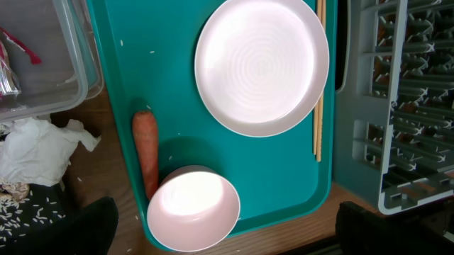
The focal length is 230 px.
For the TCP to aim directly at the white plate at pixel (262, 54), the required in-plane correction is five centimetres to the right and three centimetres up.
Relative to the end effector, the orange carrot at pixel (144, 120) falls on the left.
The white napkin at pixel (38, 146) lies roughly twenty-two centimetres from the fingertips.
